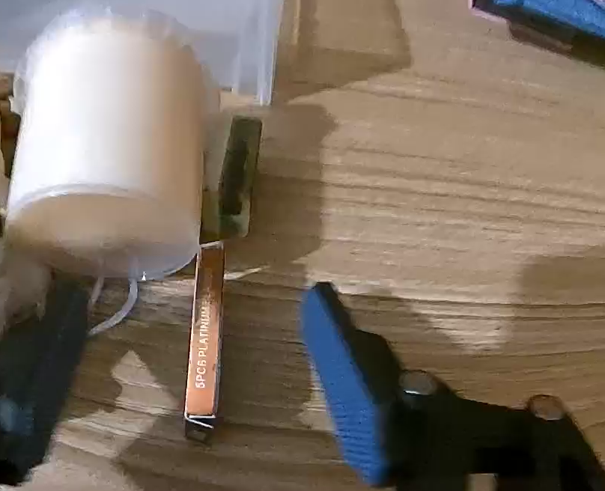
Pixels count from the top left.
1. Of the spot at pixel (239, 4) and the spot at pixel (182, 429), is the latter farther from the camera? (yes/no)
no
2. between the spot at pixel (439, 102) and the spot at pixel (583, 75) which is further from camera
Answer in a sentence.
Between the spot at pixel (583, 75) and the spot at pixel (439, 102), the one that lies farther from the camera is the spot at pixel (583, 75).
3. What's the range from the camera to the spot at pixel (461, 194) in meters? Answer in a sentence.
The z-distance from the camera to the spot at pixel (461, 194) is 0.180 m.
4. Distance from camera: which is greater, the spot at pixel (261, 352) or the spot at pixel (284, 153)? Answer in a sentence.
Between the spot at pixel (261, 352) and the spot at pixel (284, 153), the more distant from the lens is the spot at pixel (284, 153).
